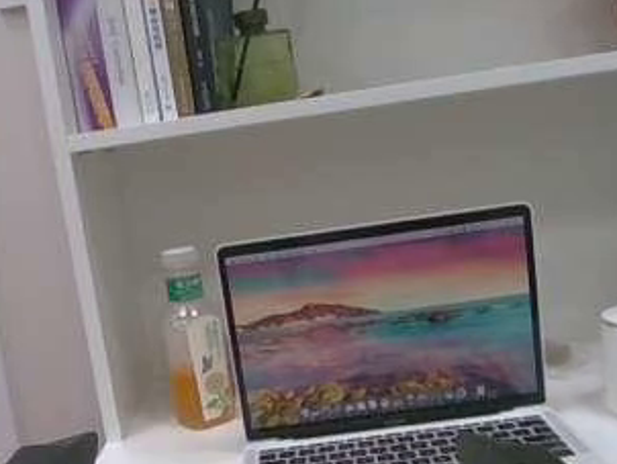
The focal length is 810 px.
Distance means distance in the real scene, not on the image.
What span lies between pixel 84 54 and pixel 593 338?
71.3 centimetres

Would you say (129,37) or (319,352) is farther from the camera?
(129,37)

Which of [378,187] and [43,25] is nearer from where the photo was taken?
[43,25]

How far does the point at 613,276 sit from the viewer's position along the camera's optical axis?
3.725 ft

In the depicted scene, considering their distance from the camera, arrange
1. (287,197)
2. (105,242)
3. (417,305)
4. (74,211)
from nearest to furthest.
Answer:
(417,305) < (74,211) < (105,242) < (287,197)

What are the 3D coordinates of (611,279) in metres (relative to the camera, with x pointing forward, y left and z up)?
(1.135, -0.412, -0.066)

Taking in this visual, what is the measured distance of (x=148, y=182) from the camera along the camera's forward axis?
3.581ft

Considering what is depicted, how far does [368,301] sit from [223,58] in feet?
1.186

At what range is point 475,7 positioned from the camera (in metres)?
1.088

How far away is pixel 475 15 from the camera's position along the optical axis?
108.9 cm

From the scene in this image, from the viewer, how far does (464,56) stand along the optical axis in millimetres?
1094

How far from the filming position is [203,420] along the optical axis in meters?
0.887

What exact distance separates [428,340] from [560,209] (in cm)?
42.2

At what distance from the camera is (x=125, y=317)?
3.281 ft

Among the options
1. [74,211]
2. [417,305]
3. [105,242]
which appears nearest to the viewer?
[417,305]

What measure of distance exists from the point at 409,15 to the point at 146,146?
15.35 inches

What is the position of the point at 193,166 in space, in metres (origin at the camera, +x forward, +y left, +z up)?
(1.092, 0.159, 0.088)

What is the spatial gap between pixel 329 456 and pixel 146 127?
15.23 inches

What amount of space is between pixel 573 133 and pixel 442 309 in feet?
1.457

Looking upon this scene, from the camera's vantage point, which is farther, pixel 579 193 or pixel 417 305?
pixel 579 193

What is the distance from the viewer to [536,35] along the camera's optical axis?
109.6 centimetres

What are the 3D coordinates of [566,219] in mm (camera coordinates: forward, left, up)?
(1124, -347, 15)

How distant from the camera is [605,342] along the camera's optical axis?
2.591 feet
